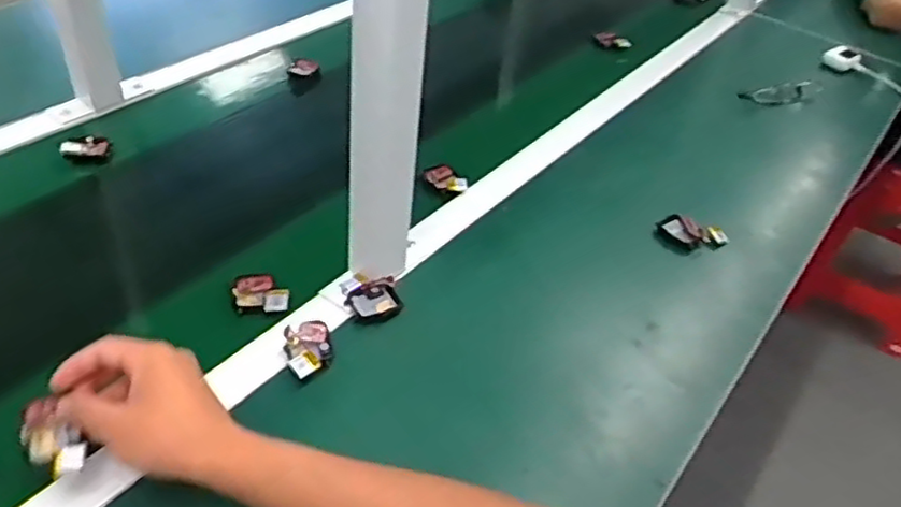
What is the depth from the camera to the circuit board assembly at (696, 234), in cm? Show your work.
Opposite edges: (656, 223), (724, 246)
True size parallel to the image plane ~ 7.8 cm
Apparent size = sqrt((724 - 656)**2 + (246 - 223)**2) = 72 px
Focal length ~ 730 px
Distance from the camera = focal length * true size / apparent size = 730 * 7.8 / 72 = 79.1 cm
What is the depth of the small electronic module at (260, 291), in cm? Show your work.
Opposite edges: (231, 293), (290, 293)
True size parallel to the image plane ~ 5.3 cm
Apparent size = 290 - 231 = 59 px
Distance from the camera = focal length * true size / apparent size = 730 * 5.3 / 59 = 65.6 cm
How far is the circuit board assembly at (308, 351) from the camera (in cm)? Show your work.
Opposite edges: (304, 321), (304, 380)
True size parallel to the image plane ~ 5.0 cm
Apparent size = 380 - 321 = 59 px
Distance from the camera = focal length * true size / apparent size = 730 * 5.0 / 59 = 61.9 cm
